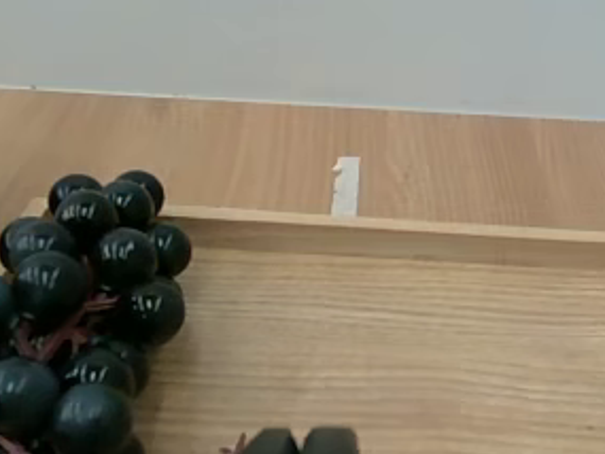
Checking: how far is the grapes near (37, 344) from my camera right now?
Approximately 0.252 m
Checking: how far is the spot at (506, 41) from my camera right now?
Approximately 0.455 m
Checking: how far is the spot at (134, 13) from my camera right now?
Approximately 0.470 m
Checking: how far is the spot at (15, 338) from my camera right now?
Approximately 0.248 m
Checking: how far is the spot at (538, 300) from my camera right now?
Approximately 0.327 m
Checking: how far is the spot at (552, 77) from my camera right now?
Approximately 0.464 m
